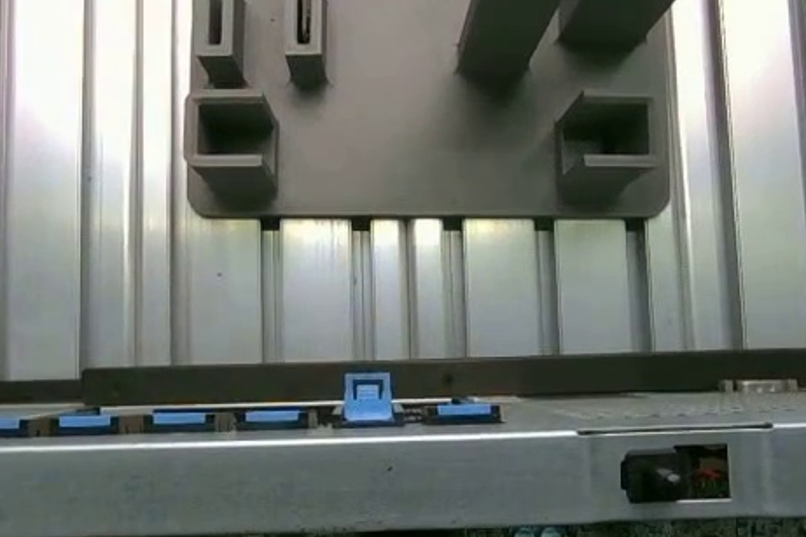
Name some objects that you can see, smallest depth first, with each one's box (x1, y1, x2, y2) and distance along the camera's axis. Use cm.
1. black rocker switch: [621, 450, 691, 504]; 12.3 cm
2. blue plastic latch: [435, 402, 497, 418]; 14.9 cm
3. blue plastic latch: [152, 411, 210, 427]; 15.1 cm
4. blue plastic latch: [58, 415, 115, 430]; 15.1 cm
5. blue plastic latch: [245, 409, 304, 427]; 15.2 cm
6. blue plastic latch: [343, 373, 395, 425]; 16.6 cm

